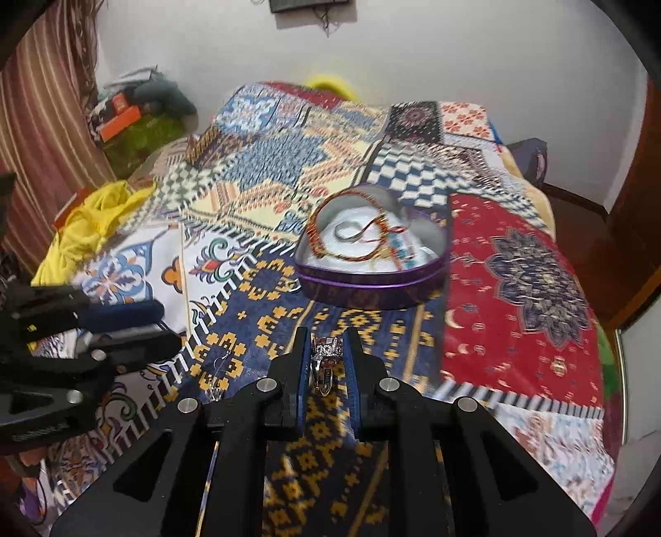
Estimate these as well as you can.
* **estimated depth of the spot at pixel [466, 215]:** 8 in.
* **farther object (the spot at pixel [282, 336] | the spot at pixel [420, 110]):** The spot at pixel [420, 110].
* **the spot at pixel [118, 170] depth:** 49 in.
